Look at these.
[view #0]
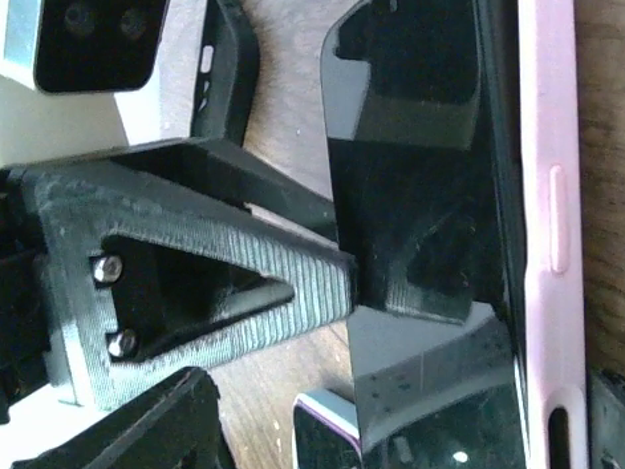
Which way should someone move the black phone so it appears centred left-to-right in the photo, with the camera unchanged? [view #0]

left

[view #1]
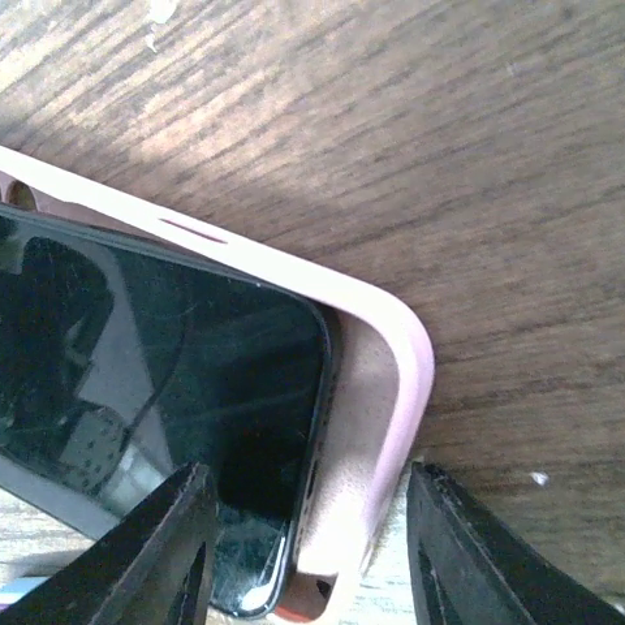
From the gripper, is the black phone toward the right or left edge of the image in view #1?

left

